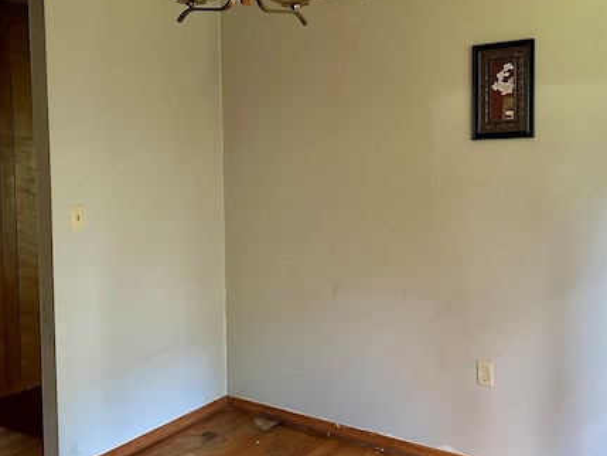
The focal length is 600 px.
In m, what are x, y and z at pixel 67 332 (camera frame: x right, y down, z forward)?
(-1.02, 0.45, 2.62)

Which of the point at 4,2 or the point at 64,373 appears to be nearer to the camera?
the point at 64,373

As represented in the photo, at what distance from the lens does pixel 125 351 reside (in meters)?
2.90

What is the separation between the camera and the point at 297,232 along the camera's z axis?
10.2 feet

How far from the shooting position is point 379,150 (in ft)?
9.20

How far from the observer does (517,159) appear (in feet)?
8.11

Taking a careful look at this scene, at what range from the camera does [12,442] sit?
3.04 m

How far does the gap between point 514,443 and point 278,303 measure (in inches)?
51.3

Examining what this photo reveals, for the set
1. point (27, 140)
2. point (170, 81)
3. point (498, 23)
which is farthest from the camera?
point (27, 140)

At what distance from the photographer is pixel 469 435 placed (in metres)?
2.70

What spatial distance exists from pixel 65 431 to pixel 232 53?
2.01 m

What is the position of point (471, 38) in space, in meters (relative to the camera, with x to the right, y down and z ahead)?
(0.72, -0.80, 2.52)

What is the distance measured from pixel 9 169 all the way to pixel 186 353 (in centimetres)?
158

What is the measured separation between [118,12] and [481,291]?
2.05 metres

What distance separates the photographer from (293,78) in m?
3.02

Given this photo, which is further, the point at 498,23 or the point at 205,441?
the point at 205,441

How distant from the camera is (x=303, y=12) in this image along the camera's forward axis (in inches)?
117

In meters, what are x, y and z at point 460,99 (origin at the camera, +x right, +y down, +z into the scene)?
(0.68, -0.55, 2.58)

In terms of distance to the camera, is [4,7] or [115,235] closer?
[115,235]

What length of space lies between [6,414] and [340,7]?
281 cm

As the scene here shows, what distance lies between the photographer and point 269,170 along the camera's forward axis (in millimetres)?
3167

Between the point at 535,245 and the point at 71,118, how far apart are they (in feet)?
6.62

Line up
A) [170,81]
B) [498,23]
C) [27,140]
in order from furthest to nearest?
[27,140] > [170,81] > [498,23]
